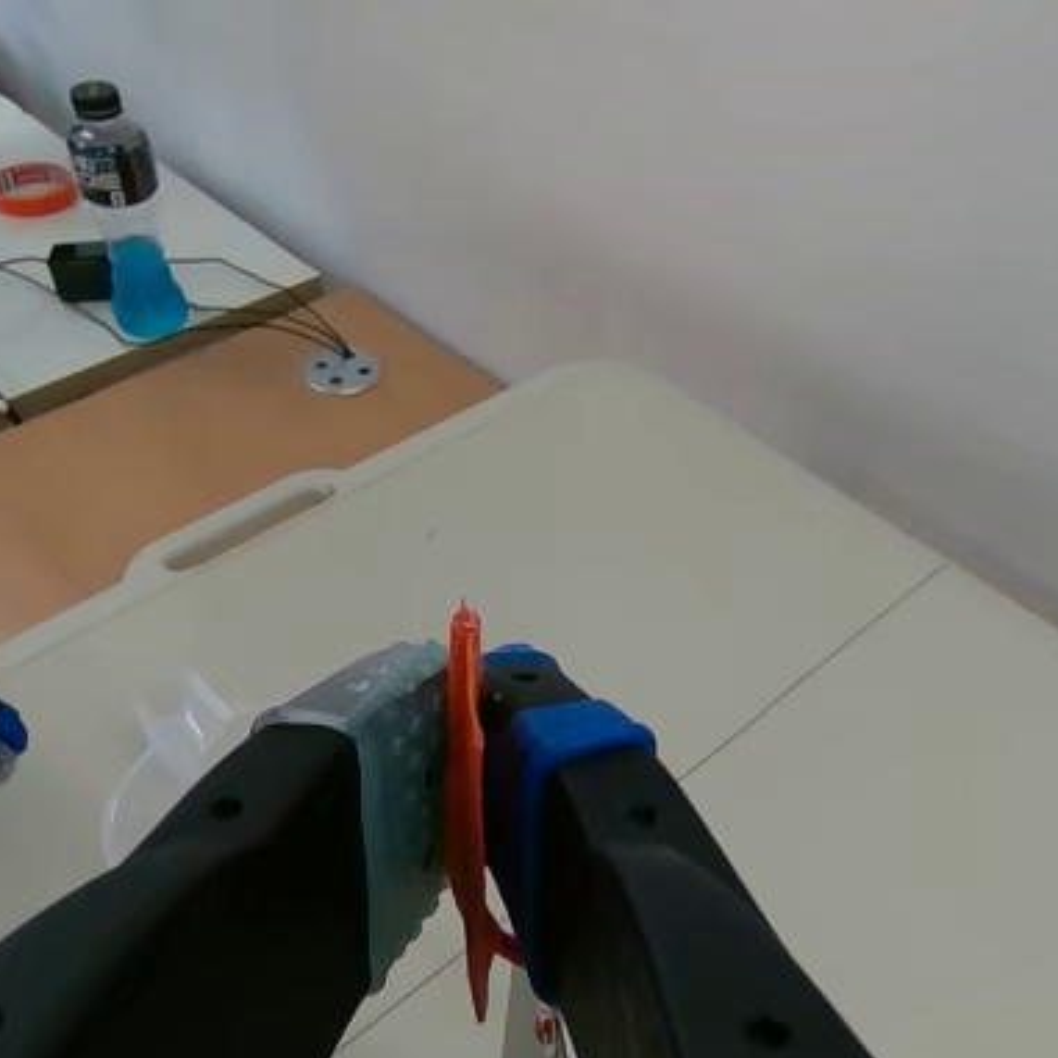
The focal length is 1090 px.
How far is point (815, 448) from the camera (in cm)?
80.1
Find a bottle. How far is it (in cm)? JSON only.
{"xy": [106, 145], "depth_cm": 92.1}
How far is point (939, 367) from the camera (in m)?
0.69
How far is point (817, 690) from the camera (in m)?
0.53
